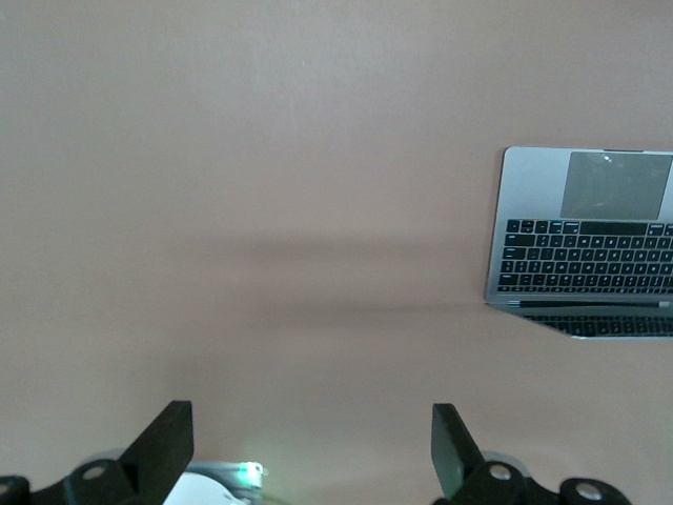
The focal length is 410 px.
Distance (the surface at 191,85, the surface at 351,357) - 0.40 m
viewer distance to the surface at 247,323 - 0.56 m
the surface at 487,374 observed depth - 0.59 m
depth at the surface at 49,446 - 0.60 m
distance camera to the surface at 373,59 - 0.47 m
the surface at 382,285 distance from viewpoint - 0.55 m
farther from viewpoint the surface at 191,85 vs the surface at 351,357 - the surface at 351,357
